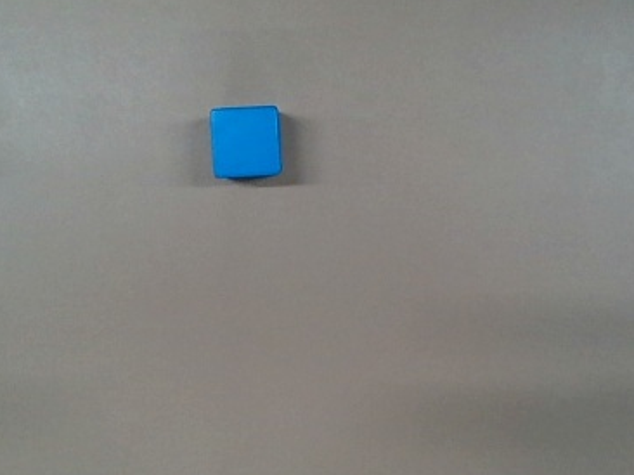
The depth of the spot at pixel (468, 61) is 0.53 metres.
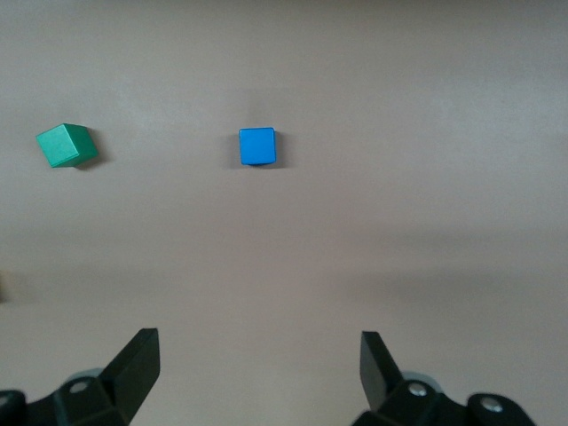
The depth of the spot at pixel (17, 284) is 0.58 metres.
